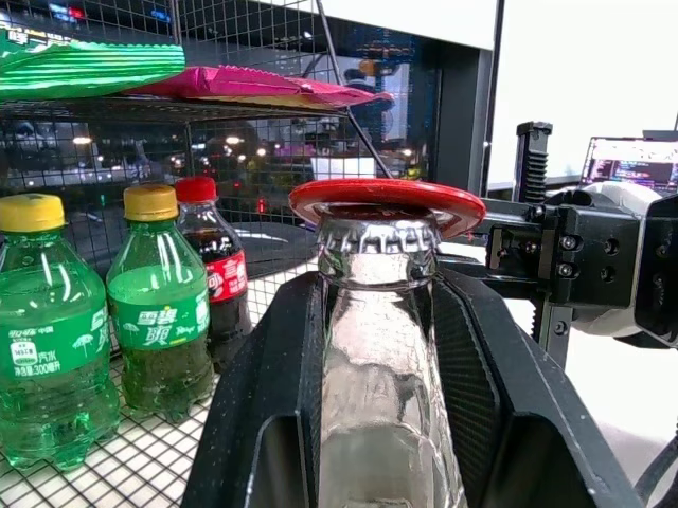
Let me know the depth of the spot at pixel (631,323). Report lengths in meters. 0.157
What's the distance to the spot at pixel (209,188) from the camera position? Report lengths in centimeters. 32.6
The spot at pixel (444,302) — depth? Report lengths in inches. 3.7
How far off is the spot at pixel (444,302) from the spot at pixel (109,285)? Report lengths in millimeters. 236
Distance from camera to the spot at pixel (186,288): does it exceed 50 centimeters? No.
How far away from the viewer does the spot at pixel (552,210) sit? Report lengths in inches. 6.3
